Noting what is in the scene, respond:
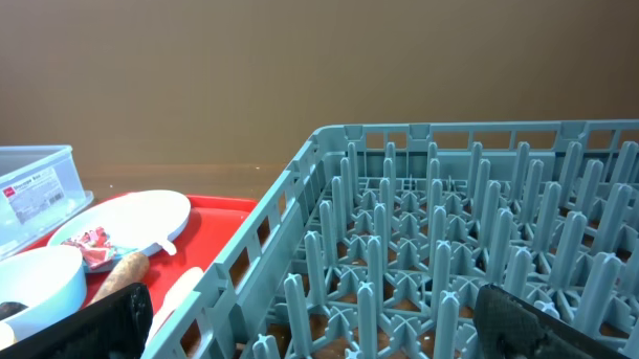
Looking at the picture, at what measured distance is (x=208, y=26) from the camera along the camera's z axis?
576mm

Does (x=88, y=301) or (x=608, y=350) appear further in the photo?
(x=88, y=301)

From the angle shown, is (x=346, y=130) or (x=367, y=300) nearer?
(x=367, y=300)

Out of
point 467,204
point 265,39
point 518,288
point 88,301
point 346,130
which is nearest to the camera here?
point 518,288

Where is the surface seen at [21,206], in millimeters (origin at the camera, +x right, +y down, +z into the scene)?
(-426, 39, 473)

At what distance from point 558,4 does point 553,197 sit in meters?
0.322

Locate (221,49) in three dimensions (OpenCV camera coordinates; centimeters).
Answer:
(-17.2, -22.8, 58.9)

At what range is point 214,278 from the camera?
0.825 ft

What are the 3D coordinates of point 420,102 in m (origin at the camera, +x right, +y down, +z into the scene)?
(0.168, -0.129, 0.566)

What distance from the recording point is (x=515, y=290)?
10.12 inches

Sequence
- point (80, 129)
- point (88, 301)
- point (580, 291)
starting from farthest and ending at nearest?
point (80, 129), point (88, 301), point (580, 291)

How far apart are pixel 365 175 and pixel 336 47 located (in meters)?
0.215

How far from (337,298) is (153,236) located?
280 millimetres

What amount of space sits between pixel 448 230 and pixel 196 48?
1.679 ft

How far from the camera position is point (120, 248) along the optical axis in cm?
43.7

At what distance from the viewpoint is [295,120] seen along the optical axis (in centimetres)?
62.1

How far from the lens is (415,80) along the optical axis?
1.812 ft

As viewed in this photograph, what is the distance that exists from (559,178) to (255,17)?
1.651ft

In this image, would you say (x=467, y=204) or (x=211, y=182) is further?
(x=211, y=182)

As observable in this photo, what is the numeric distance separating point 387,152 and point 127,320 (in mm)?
442

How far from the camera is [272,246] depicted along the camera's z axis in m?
0.334

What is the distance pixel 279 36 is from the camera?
0.561m

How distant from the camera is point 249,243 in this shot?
0.970 feet
